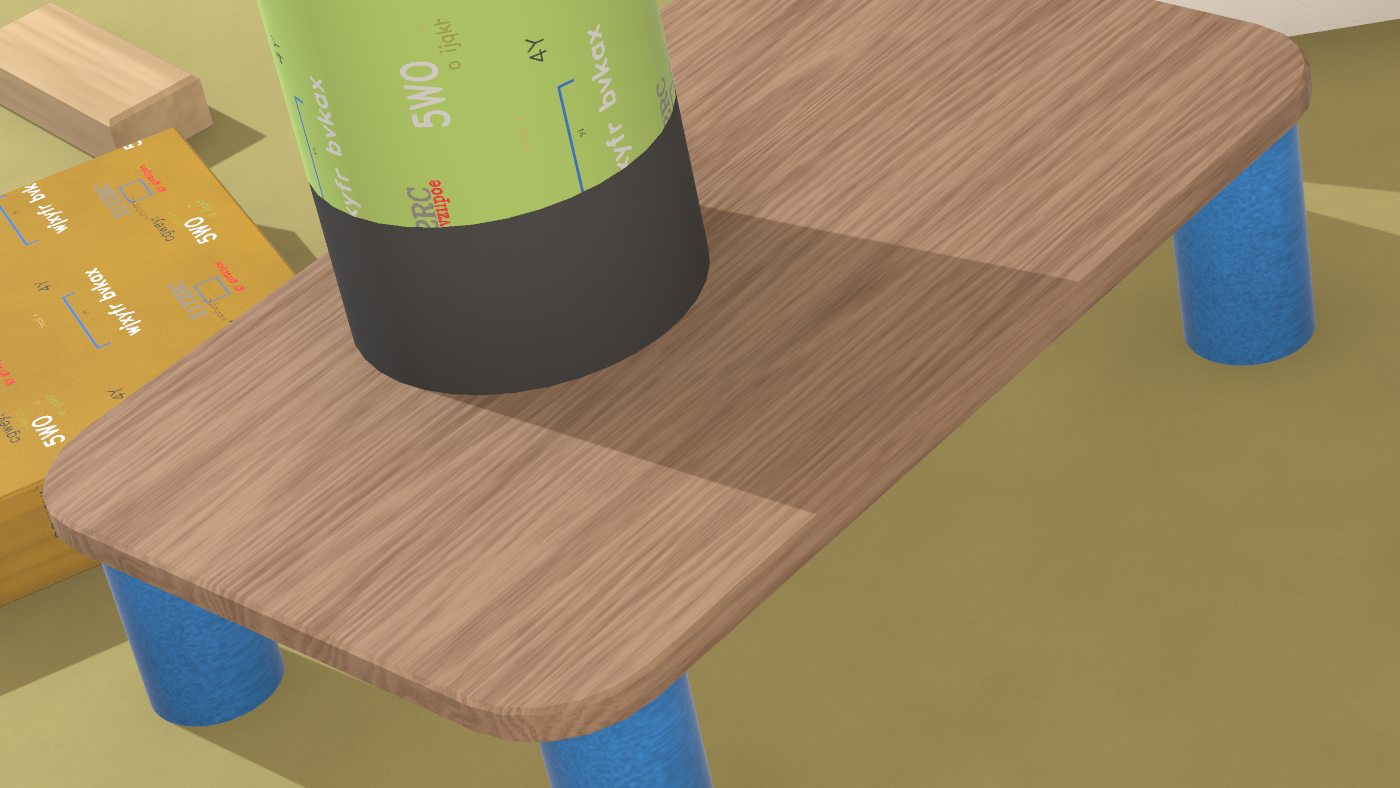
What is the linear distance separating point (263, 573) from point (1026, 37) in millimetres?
222

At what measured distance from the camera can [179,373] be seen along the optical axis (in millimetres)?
713

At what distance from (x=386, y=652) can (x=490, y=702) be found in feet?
0.089

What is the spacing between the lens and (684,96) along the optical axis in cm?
76.9

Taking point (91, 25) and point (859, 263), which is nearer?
point (859, 263)

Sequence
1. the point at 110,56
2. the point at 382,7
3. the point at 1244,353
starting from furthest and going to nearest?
the point at 110,56 > the point at 1244,353 > the point at 382,7

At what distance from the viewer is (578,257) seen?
672 millimetres

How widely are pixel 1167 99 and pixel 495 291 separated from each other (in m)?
0.157

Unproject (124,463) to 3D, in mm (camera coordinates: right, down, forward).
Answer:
(-115, 14, 689)

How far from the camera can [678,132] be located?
2.262 ft

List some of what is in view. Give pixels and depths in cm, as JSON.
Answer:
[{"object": "block", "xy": [94, 83], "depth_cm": 92.3}]

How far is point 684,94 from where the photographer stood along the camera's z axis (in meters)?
0.770

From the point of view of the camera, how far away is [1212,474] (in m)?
0.727

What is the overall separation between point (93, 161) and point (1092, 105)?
27.0 cm

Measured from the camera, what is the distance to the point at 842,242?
2.326 ft

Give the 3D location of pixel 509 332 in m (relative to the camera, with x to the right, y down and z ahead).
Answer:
(-0.037, -0.012, 0.677)

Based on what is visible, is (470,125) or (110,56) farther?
(110,56)

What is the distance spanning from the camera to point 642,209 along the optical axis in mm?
678
